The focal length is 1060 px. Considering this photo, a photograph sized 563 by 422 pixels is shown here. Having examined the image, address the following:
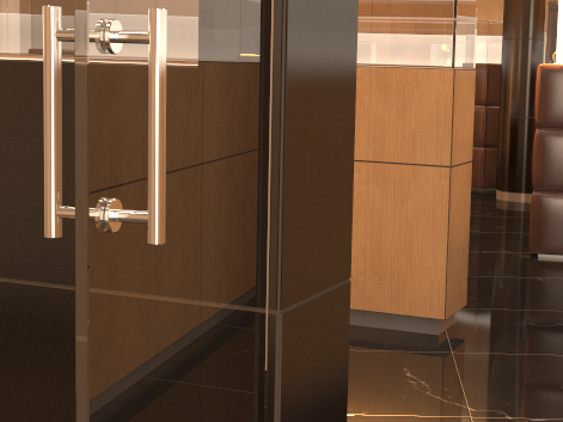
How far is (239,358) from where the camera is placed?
212 centimetres

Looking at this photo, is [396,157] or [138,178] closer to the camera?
[138,178]

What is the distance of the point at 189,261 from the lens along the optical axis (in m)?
1.80

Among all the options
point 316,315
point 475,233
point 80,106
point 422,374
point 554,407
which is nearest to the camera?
point 80,106

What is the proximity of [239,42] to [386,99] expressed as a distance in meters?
3.73

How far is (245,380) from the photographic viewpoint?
217 centimetres

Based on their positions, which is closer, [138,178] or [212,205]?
[138,178]

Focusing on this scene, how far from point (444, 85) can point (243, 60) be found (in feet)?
11.9

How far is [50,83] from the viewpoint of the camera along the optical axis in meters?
1.48

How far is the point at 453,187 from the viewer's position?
5.61 metres

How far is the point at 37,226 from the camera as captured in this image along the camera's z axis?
254cm

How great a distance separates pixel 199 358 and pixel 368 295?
4.03m

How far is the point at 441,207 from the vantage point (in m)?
5.60

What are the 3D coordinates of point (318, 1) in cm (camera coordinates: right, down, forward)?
(8, -46, 234)

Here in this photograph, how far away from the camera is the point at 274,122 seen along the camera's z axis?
7.35 feet

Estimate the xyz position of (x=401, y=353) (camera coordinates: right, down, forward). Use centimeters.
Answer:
(61, 73, 540)

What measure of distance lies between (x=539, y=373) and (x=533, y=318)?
1.13 meters

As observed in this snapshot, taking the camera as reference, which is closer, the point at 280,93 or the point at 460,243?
the point at 280,93

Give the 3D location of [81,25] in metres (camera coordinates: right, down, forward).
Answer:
(-0.25, -0.24, 1.39)

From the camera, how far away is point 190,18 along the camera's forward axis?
1743mm

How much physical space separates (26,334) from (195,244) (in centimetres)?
92

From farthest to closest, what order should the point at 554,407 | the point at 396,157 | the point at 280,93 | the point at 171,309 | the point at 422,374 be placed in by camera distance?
the point at 396,157 > the point at 422,374 > the point at 554,407 > the point at 280,93 > the point at 171,309

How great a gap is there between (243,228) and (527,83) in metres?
9.61
